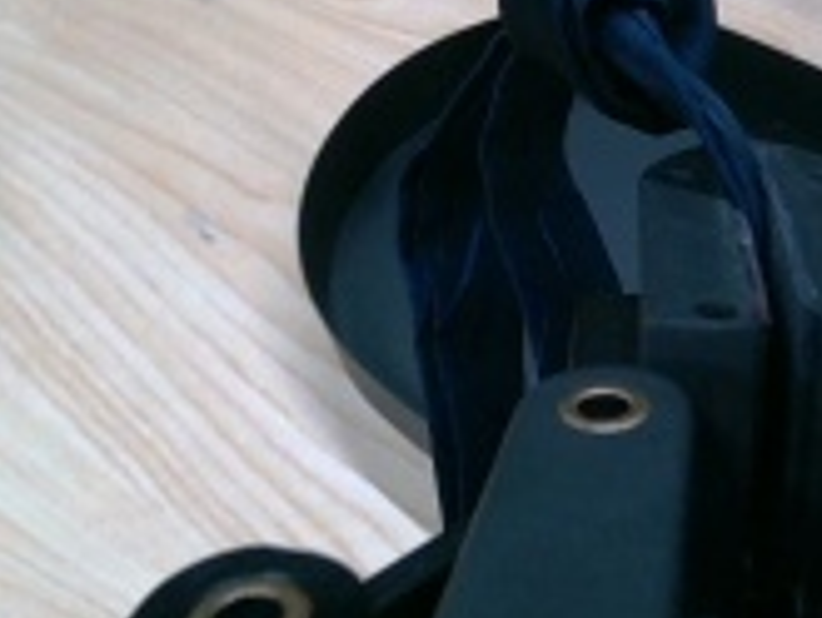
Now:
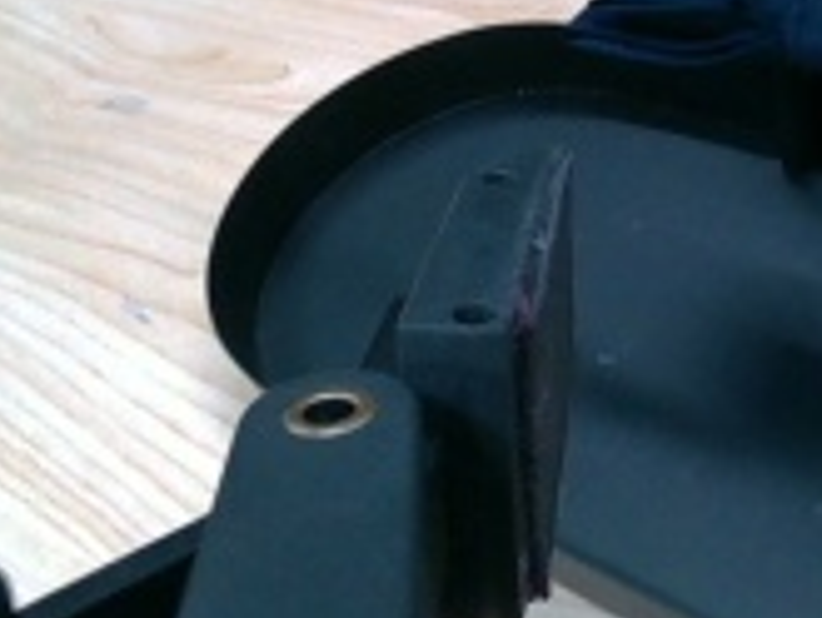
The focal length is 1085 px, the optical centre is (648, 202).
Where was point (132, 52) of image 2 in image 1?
out of view
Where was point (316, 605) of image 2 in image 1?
on the gripper
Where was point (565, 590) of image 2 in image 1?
out of view
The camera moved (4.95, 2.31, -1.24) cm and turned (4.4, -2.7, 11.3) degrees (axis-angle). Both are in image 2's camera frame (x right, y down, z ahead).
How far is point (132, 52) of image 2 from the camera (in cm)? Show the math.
Same point in image 1: out of view, so can't triangulate
Estimated depth ≈ 46.5 cm
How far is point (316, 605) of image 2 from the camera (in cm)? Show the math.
Same point in image 1: it moves with the camera, so can't triangulate
Estimated depth ≈ 5.6 cm
